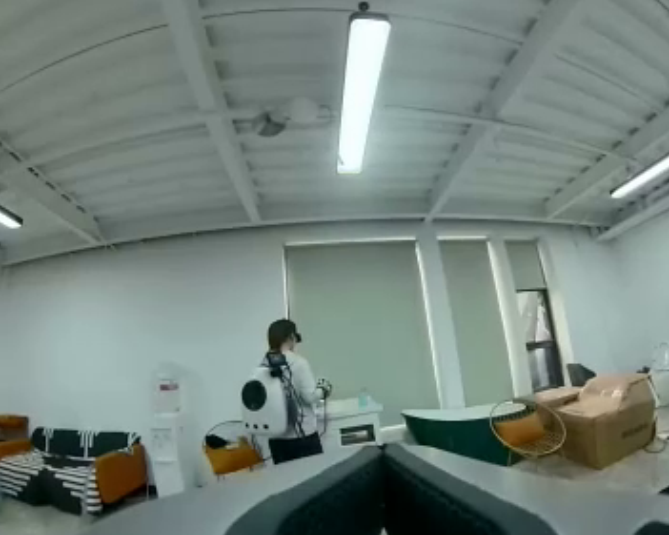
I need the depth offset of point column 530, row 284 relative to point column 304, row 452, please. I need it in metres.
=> about 1.72 m
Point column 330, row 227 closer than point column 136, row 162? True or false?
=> false
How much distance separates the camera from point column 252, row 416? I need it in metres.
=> about 1.55 m
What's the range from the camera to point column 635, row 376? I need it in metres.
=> about 1.59 m
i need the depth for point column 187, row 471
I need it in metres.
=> about 2.17 m
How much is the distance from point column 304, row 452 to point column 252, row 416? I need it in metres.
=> about 0.42 m
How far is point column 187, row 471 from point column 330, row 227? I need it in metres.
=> about 2.92 m
